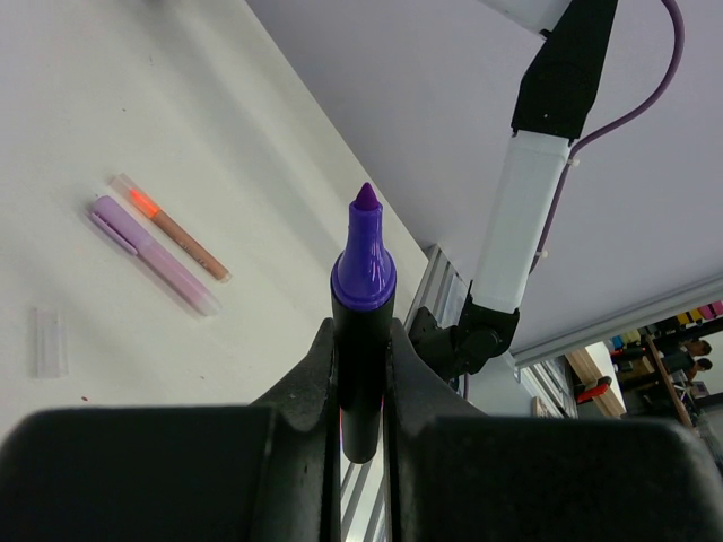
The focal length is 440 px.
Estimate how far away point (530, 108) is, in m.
0.393
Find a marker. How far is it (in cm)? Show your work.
Position in the image: (365, 271)
Edges: (334, 322), (390, 322)
Size in the image = 390 - 334 = 56 px
Actual size ~ 1.4 cm
Distance = focal length * actual size / size in the image = 440 * 1.4 / 56 = 11.0 cm
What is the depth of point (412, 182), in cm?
79.1
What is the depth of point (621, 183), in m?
0.695
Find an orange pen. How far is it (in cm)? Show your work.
Position in the image: (121, 183)
Edges: (114, 177), (227, 280)
Size in the image = sqrt((227 - 114)**2 + (280 - 177)**2) = 153 px
Actual size ~ 11.9 cm
Distance = focal length * actual size / size in the image = 440 * 11.9 / 153 = 34.2 cm
